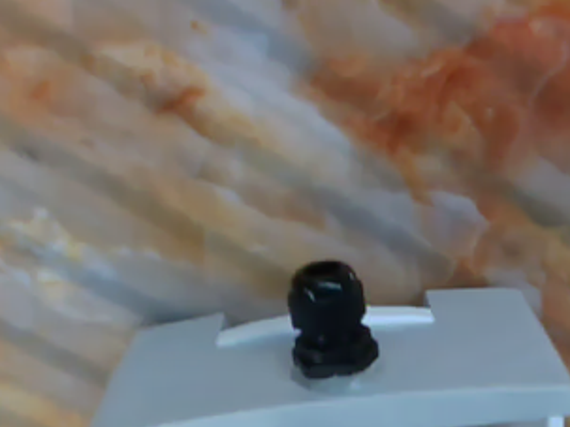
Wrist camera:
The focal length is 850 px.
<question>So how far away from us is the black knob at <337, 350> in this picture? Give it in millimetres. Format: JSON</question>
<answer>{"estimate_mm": 279}</answer>
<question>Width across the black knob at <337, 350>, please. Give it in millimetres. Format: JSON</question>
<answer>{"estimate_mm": 23}</answer>
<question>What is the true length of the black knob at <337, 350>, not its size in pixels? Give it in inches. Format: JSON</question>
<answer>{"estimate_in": 1.5}</answer>
